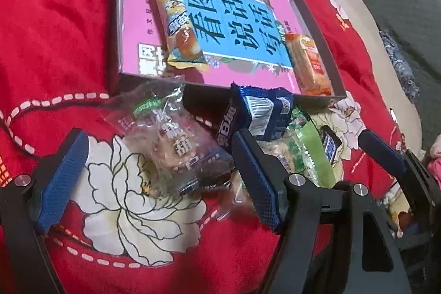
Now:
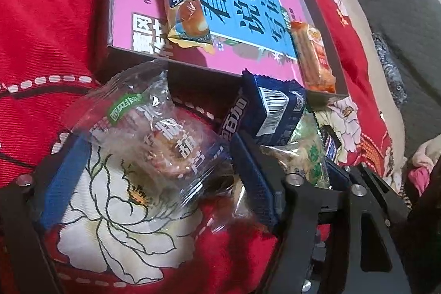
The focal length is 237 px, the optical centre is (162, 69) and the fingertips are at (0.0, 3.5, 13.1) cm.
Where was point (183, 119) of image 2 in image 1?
[187, 126]
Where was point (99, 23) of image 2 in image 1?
[111, 53]
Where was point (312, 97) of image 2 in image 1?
[307, 101]
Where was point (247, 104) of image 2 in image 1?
[236, 111]
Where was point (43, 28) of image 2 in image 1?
[65, 58]
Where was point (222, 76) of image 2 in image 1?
[217, 90]
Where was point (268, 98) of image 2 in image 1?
[253, 105]
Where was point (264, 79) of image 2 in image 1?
[250, 89]
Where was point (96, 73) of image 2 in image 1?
[111, 92]
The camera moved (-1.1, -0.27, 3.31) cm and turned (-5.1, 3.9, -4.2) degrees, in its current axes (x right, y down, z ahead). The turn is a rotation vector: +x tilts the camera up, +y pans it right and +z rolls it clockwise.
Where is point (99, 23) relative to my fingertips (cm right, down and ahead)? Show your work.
In image 1: (111, 53)
Lens distortion: small
With the camera's turn undone = (111, 53) rotated by (5.1, -3.9, 4.2) degrees = (95, 27)
Parallax in x = 95 - 99 = -4 px, too small to triangulate
Depth: about 13.5 cm
Right of the camera: about -3.7 cm
Down from the camera: about -2.8 cm
Offset = (right, down, depth) - fingertips = (-3.7, -2.8, 13.5) - (0.0, 3.5, 13.1) = (-3.7, -6.3, 0.4) cm
Would closing now pinch that exact spot? no
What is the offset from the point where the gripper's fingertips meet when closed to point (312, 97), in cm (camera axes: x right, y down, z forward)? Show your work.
In image 1: (307, 101)
Lens distortion: too large to triangulate
Depth: about 20.1 cm
Right of the camera: about 14.9 cm
Down from the camera: about 2.8 cm
Offset = (right, down, depth) - fingertips = (14.9, 2.8, 20.1) - (0.0, 3.5, 13.1) = (14.9, -0.7, 7.0) cm
Would closing now pinch that exact spot? no
